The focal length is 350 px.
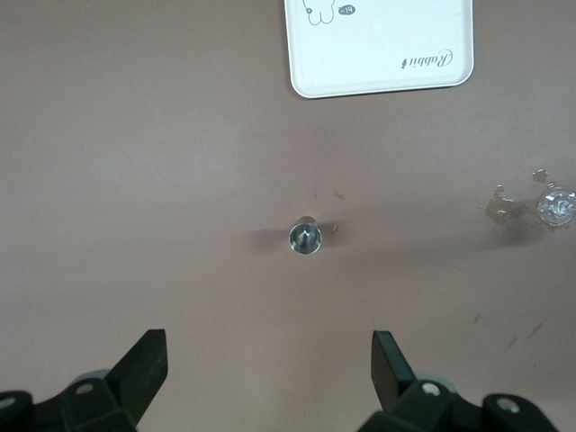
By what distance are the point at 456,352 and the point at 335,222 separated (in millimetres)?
340

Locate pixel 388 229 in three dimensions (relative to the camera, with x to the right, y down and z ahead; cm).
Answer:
(17.5, 1.8, 62.7)

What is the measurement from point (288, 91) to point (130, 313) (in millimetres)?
498

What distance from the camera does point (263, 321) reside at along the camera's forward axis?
0.650m

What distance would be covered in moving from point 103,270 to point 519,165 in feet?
2.542

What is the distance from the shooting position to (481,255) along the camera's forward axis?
2.068ft

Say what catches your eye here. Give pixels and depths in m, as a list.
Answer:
- jigger [304, 237]: 0.520 m

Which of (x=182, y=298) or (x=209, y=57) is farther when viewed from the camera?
(x=182, y=298)

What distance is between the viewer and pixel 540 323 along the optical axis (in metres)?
0.645

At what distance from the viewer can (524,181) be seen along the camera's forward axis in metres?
0.614

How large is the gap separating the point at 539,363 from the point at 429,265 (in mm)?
289

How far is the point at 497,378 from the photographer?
2.162ft

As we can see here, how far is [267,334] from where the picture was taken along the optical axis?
65.2 centimetres

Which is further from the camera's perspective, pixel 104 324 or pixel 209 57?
pixel 104 324

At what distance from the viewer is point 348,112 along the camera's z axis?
1.976ft

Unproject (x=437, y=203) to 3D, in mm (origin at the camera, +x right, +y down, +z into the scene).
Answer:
(262, -29, 620)

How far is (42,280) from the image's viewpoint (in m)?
0.643
